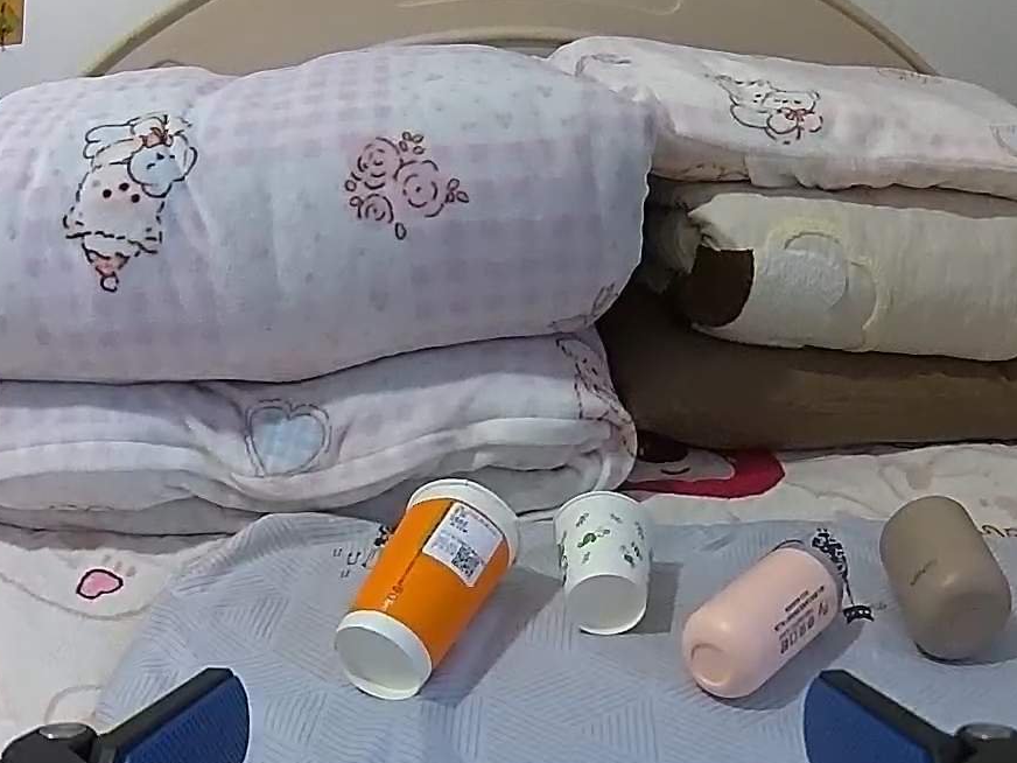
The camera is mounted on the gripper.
the small white patterned cup at (600, 525) long side:
9.8 cm
breadth of the pink bottle:
5.9 cm
the small white patterned cup at (600, 525) - width:
6.0 cm
object width the orange cup at (450, 546):
6.8 cm
the orange cup at (450, 546) tip-to-tip length:
15.4 cm
